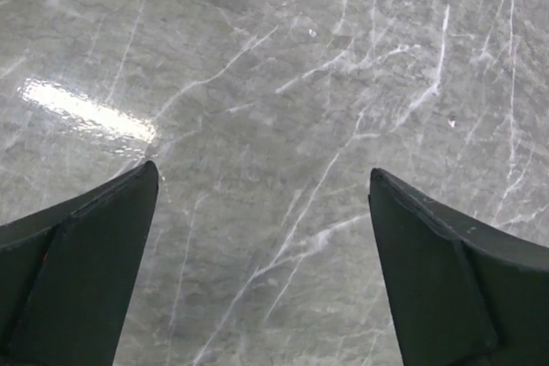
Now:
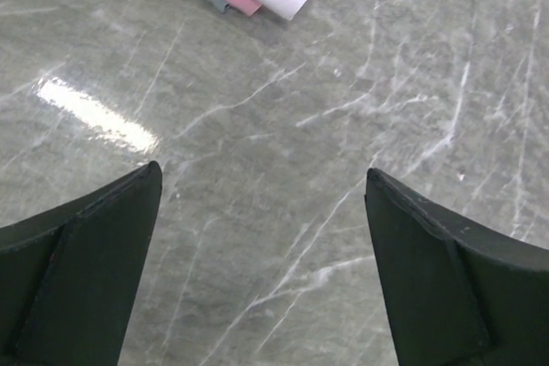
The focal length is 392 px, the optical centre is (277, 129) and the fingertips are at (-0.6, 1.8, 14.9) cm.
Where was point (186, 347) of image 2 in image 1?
[193, 325]
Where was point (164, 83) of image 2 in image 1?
[133, 65]
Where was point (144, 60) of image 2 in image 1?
[109, 44]
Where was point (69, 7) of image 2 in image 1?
out of view
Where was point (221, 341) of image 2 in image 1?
[228, 315]
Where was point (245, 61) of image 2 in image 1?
[214, 32]
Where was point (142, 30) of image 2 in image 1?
[102, 13]
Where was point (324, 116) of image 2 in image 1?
[304, 79]
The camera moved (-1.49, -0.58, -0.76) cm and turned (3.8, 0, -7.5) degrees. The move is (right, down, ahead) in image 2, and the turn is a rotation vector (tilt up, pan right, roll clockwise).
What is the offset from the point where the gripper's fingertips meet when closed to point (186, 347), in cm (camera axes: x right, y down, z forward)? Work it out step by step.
Match in image 1: (193, 325)
Lens distortion: small
With the camera's turn undone = (193, 325) rotated by (-3.8, 0, 7.5) degrees = (163, 345)
Parallax in x = 163 - 186 = -23 px
Pixels from centre = 163 - 277 = -114 px
Depth = (focal length * move right - pixels from centre * move ahead) / parallax = (392 * (-1.49) - (-114) * (-0.76)) / (-23) = (-584.08 - 86.64) / (-23) = -670.72 / (-23) = 29.2 cm
Right of the camera ≈ -6.8 cm
Down from the camera ≈ 16.5 cm
Offset = (right, down, depth) - fingertips = (-6.8, 16.5, 29.2) - (-0.6, 1.8, 14.9) = (-6.2, 14.7, 14.3) cm
Between the fingers? no
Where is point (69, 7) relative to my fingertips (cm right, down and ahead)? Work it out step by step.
Match in image 1: out of view, so can't triangulate
Depth ≈ 28.1 cm
Right of the camera ≈ -15.1 cm
Down from the camera ≈ -8.8 cm
Offset = (right, down, depth) - fingertips = (-15.1, -8.8, 28.1) - (-0.6, 1.8, 14.9) = (-14.5, -10.6, 13.2) cm
Between the fingers? no
